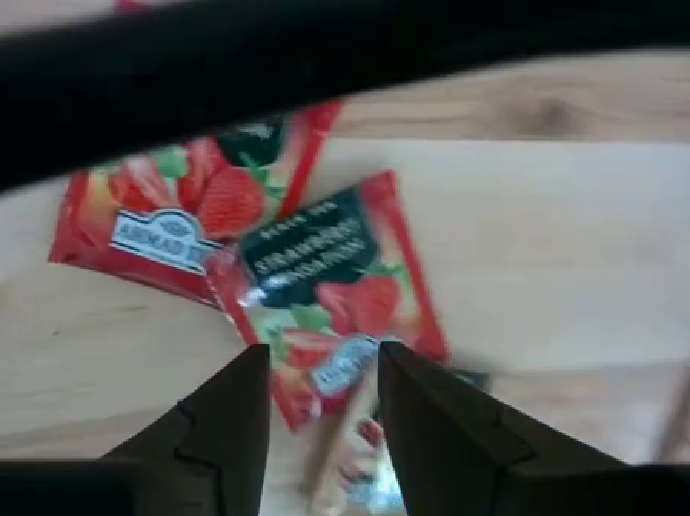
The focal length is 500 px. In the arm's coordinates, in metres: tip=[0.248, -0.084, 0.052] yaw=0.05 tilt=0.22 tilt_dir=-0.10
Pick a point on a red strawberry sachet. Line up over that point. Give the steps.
Red strawberry sachet: pixel (318, 284)
Spot straight below the gripper: (274, 270)
Error right in the image ≈ 0.015 m
Error up in the image ≈ -0.006 m
Image right, in the arm's axes = (cos(yaw), sin(yaw)) = (cos(0.05), sin(0.05)) = (0.999, 0.050)
Image up, in the arm's axes = (-sin(yaw), cos(yaw)) = (-0.050, 0.999)
Move = error right × image right + error up × image up = 0.015 × (0.999, 0.050) + (-0.006) × (-0.050, 0.999) = (0.015, -0.005) m
New position = tip + move = (0.248, -0.084) + (0.015, -0.005) = (0.263, -0.089) m
Length of the move = √(0.015² + (-0.005)²) = 0.016 m
Lined up before moving (within 0.02 m)? 0.016 < 0.02, so yes
